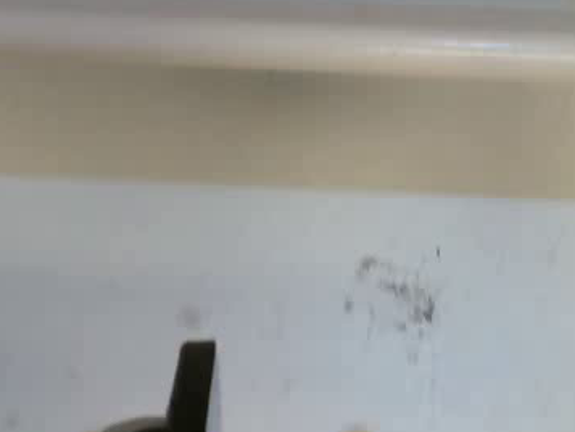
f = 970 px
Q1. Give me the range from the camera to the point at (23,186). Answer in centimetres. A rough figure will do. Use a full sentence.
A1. Looking through the camera, the point at (23,186) is about 39 centimetres away.

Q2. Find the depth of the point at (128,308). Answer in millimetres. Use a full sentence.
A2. Along the camera's viewing axis, the point at (128,308) is 380 millimetres out.

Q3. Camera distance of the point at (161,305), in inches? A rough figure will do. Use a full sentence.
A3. The point at (161,305) is at a depth of 15 inches.

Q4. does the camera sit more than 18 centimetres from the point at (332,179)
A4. yes

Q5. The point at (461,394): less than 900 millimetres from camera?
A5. yes

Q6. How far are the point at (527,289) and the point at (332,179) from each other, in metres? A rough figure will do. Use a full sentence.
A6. As the crow flies, the point at (527,289) to the point at (332,179) is 0.09 metres.

